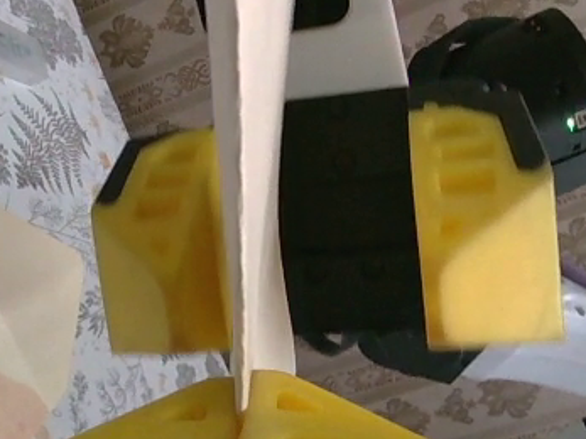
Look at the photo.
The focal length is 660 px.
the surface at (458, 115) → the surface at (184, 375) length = 0.563 m
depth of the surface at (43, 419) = 0.422 m
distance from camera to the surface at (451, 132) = 0.146 m
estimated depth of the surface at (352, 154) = 0.180 m
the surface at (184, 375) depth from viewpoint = 0.665 m
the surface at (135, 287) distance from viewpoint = 0.123 m
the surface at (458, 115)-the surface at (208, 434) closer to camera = The surface at (208, 434)
